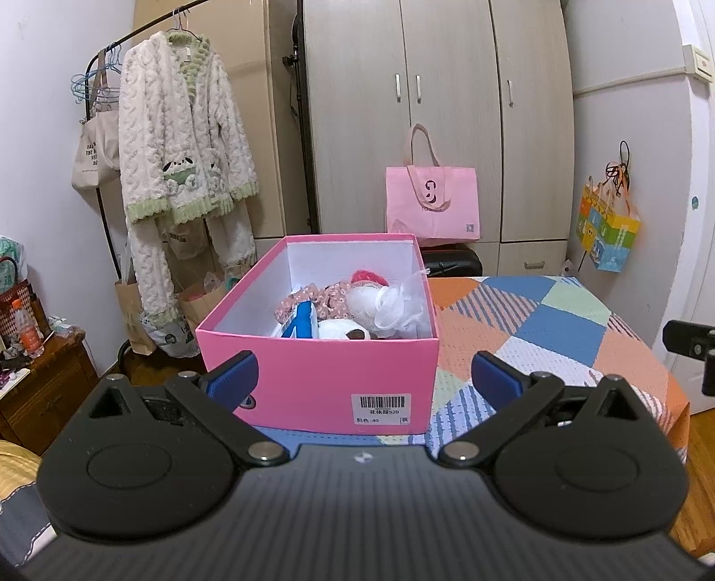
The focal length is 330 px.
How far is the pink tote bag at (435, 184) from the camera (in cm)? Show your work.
Physical span ~ 31.4 cm
Edge pixels: (385, 185), (477, 184)
Span in pixels = sqrt((477 - 385)**2 + (185 - 184)**2) = 92 px
Distance = focal length * physical span / span in pixels = 330 * 31.4 / 92 = 112.6 cm
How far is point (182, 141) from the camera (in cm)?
84.0
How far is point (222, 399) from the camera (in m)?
0.101
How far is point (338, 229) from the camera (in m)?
1.229
